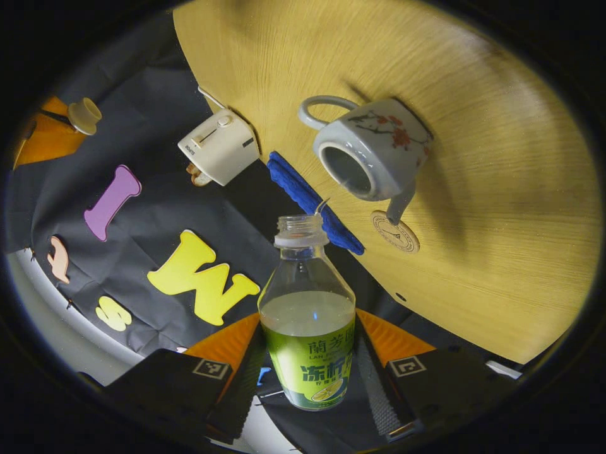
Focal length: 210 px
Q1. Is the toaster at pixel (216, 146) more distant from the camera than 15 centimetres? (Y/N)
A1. Y

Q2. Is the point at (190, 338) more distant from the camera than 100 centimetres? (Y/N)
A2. N

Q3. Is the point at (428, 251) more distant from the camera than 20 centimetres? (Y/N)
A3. Y

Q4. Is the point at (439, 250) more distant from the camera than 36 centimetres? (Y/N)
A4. N

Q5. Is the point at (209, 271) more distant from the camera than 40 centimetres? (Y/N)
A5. Y

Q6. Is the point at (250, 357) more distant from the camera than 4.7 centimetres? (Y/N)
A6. Y

